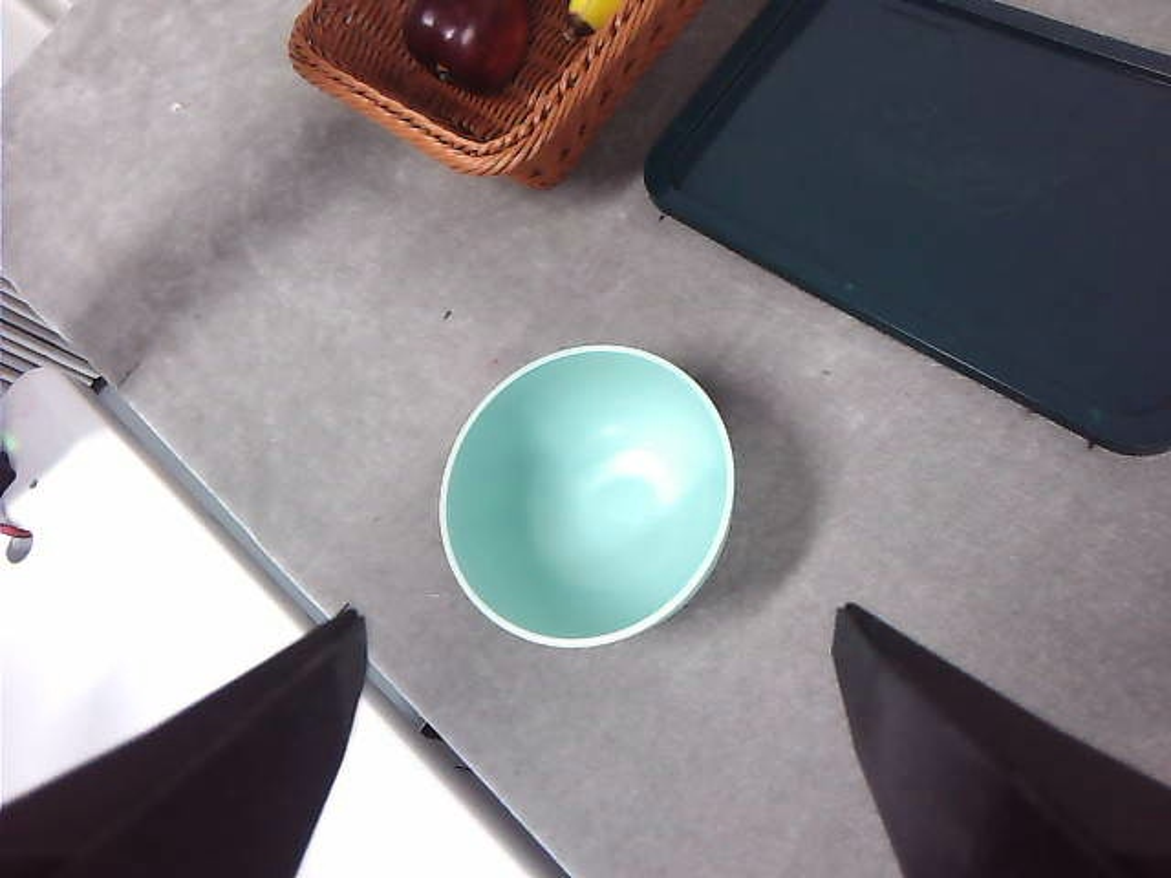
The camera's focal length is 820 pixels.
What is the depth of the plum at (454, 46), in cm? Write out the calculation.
Real size ≈ 6.2 cm
Endpoints: (408, 46), (527, 46)
Size in pixels = 527 − 408 = 119 px
Distance from the camera = focal length × real size ÷ size in pixels = 820 × 6.2 ÷ 119 = 42.7 cm
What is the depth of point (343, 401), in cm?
43.7
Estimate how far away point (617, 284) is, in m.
0.408
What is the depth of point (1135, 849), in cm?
6.6
